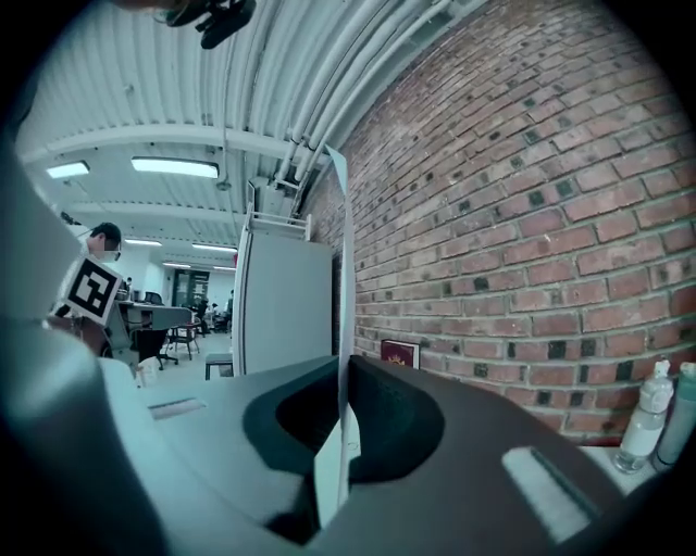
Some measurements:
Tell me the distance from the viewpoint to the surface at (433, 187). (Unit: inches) The distance from the camera to the surface at (433, 187) is 19.8in.
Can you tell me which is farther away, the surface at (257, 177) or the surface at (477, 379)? Between the surface at (257, 177) and the surface at (477, 379), the object deeper in the scene is the surface at (257, 177).
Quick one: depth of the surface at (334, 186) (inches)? Measured from the camera, the surface at (334, 186) is 51.4in away.
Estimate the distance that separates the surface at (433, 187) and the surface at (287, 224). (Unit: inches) Going straight from the surface at (433, 187) to the surface at (287, 224) covers 51.5in.
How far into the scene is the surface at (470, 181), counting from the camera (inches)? In camera coordinates, the surface at (470, 181) has a depth of 15.3in.
